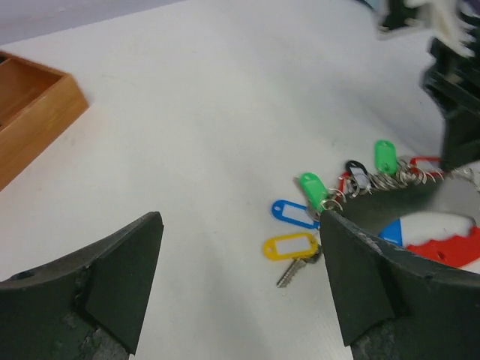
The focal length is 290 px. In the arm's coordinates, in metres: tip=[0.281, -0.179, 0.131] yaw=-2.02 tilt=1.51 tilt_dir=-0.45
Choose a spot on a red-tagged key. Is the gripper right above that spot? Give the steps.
Red-tagged key: pixel (455, 251)
Spot straight below the gripper: (241, 285)
Error right in the image ≈ 0.189 m
Error up in the image ≈ 0.025 m
Image right, in the arm's axes = (cos(yaw), sin(yaw)) = (cos(-2.02), sin(-2.02)) = (-0.434, -0.901)
Image up, in the arm's axes = (-sin(yaw), cos(yaw)) = (0.901, -0.434)
Move = error right × image right + error up × image up = 0.189 × (-0.434, -0.901) + 0.025 × (0.901, -0.434) = (-0.060, -0.181) m
Goal = tip + move = (0.281, -0.179) + (-0.060, -0.181) = (0.221, -0.360) m
Distance to move = √((-0.060)² + (-0.181)²) = 0.191 m
Lined up (within 0.02 m)? 0.191 ≥ 0.02, so no
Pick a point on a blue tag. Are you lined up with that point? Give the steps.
Blue tag: pixel (292, 213)
Spot straight below the gripper: (241, 285)
Error right in the image ≈ 0.049 m
Error up in the image ≈ 0.067 m
Image right, in the arm's axes = (cos(yaw), sin(yaw)) = (cos(-2.02), sin(-2.02)) = (-0.434, -0.901)
Image up, in the arm's axes = (-sin(yaw), cos(yaw)) = (0.901, -0.434)
Move = error right × image right + error up × image up = 0.049 × (-0.434, -0.901) + 0.067 × (0.901, -0.434) = (0.039, -0.073) m
Goal = tip + move = (0.281, -0.179) + (0.039, -0.073) = (0.320, -0.252) m
Distance to move = √(0.039² + (-0.073)²) = 0.083 m
Lined up (within 0.02 m)? 0.083 ≥ 0.02, so no
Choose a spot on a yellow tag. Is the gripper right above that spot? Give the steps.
Yellow tag: pixel (297, 245)
Spot straight below the gripper: (241, 285)
Error right in the image ≈ 0.050 m
Error up in the image ≈ 0.034 m
Image right, in the arm's axes = (cos(yaw), sin(yaw)) = (cos(-2.02), sin(-2.02)) = (-0.434, -0.901)
Image up, in the arm's axes = (-sin(yaw), cos(yaw)) = (0.901, -0.434)
Move = error right × image right + error up × image up = 0.050 × (-0.434, -0.901) + 0.034 × (0.901, -0.434) = (0.009, -0.060) m
Goal = tip + move = (0.281, -0.179) + (0.009, -0.060) = (0.290, -0.239) m
Distance to move = √(0.009² + (-0.060)²) = 0.061 m
Lined up (within 0.02 m)? 0.061 ≥ 0.02, so no
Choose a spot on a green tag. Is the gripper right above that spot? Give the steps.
Green tag: pixel (385, 153)
Spot straight below the gripper: (241, 285)
Error right in the image ≈ 0.157 m
Error up in the image ≈ 0.137 m
Image right, in the arm's axes = (cos(yaw), sin(yaw)) = (cos(-2.02), sin(-2.02)) = (-0.434, -0.901)
Image up, in the arm's axes = (-sin(yaw), cos(yaw)) = (0.901, -0.434)
Move = error right × image right + error up × image up = 0.157 × (-0.434, -0.901) + 0.137 × (0.901, -0.434) = (0.055, -0.201) m
Goal = tip + move = (0.281, -0.179) + (0.055, -0.201) = (0.336, -0.380) m
Distance to move = √(0.055² + (-0.201)²) = 0.208 m
Lined up (within 0.02 m)? 0.208 ≥ 0.02, so no
